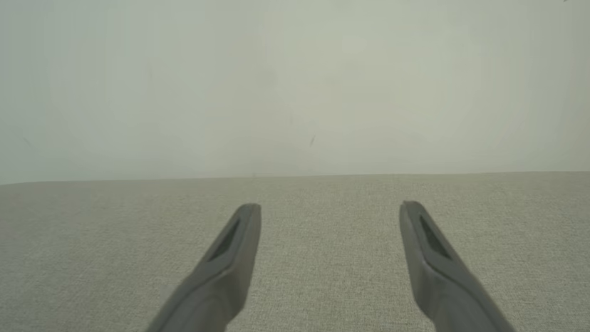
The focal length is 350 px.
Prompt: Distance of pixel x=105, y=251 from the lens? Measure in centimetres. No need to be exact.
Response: 37 centimetres

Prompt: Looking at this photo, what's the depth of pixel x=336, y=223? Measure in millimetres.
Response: 354 millimetres

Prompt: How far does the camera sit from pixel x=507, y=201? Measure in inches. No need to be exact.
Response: 14 inches

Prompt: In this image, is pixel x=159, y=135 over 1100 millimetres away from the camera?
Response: no

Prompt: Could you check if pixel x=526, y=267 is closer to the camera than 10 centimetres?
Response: no

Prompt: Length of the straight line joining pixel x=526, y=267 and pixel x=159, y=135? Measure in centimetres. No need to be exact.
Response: 64 centimetres

